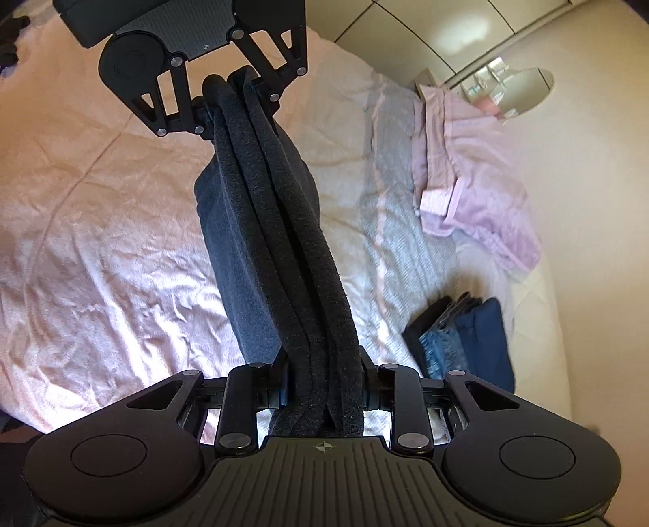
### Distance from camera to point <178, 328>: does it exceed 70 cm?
No

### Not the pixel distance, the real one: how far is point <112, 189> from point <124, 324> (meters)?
That's roughly 0.207 m.

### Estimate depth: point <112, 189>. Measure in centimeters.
37.2 cm from the camera.

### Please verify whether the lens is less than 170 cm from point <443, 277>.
Yes

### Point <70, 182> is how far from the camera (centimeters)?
I'd say 33.1 cm.

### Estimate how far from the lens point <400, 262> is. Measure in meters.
It's roughly 0.645 m from the lens.

